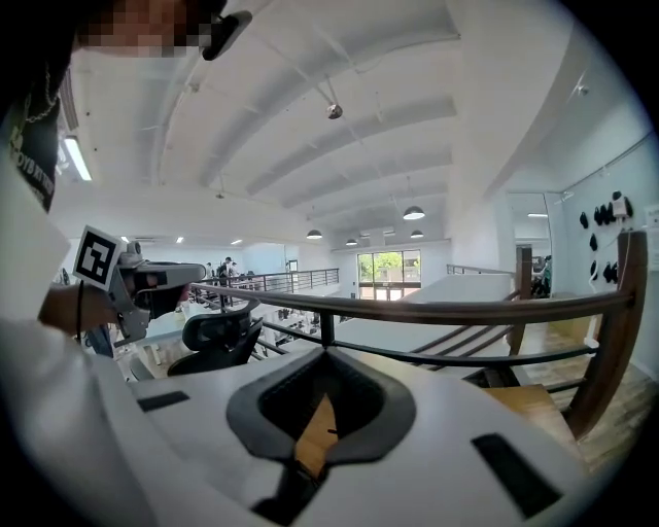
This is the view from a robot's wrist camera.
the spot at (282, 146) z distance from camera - 267 centimetres
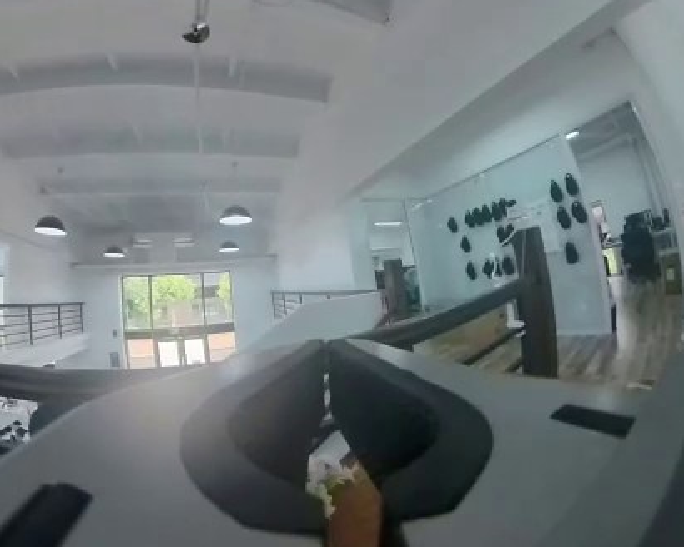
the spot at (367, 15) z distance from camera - 156 centimetres
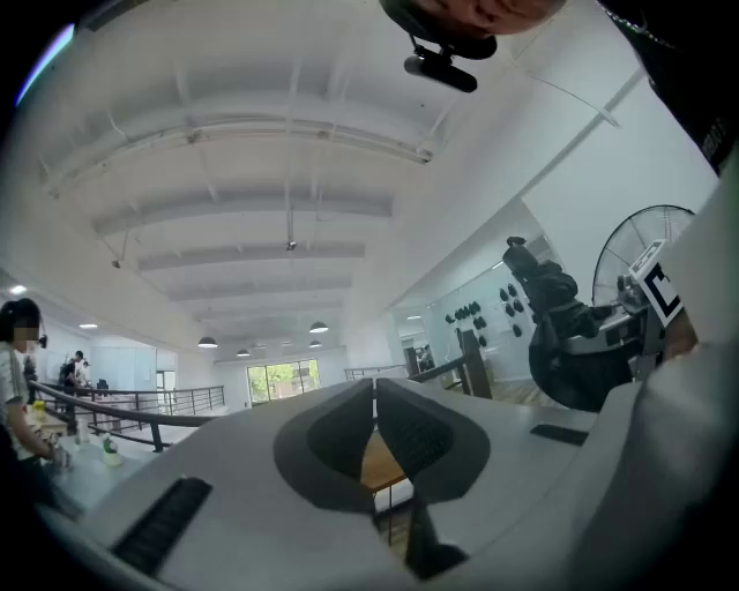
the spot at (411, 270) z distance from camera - 258 centimetres
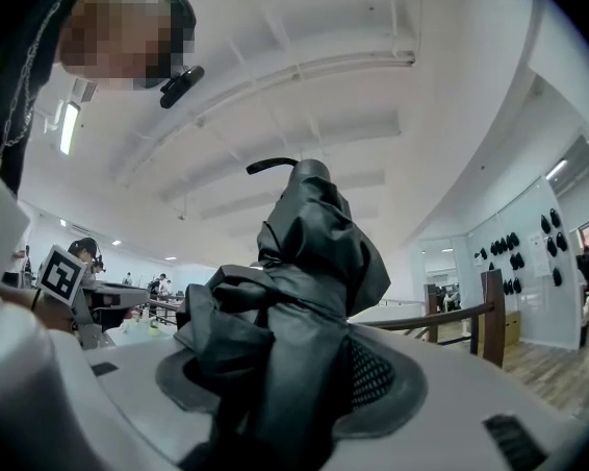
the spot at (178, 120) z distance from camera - 158 centimetres
